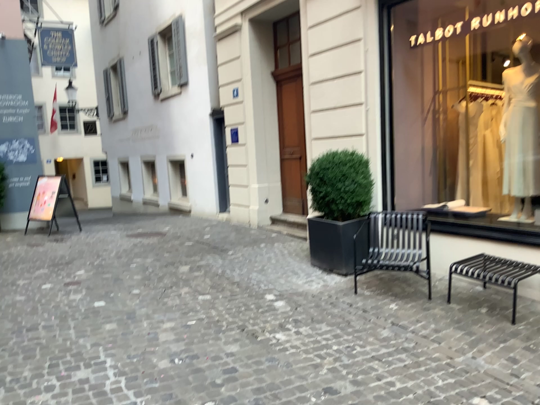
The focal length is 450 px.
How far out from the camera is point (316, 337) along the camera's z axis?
12.1 feet

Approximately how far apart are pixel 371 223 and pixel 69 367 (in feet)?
10.6

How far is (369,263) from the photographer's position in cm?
493

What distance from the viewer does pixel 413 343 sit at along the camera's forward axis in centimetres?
356

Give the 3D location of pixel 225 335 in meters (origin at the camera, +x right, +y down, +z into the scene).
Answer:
(-0.33, 1.09, 3.68)

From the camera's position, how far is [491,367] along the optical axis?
125 inches

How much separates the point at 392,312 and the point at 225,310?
1.59 m

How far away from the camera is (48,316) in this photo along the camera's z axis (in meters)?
4.05

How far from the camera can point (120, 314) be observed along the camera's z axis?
4125 millimetres

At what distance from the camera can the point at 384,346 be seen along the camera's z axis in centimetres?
352

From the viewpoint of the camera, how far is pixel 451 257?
4.95 meters

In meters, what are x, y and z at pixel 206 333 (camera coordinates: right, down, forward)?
(-0.49, 1.08, 3.71)

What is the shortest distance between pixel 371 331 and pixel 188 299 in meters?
1.88

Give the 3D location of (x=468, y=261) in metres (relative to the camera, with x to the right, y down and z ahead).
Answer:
(2.03, 0.59, 4.49)

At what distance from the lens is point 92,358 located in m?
3.18
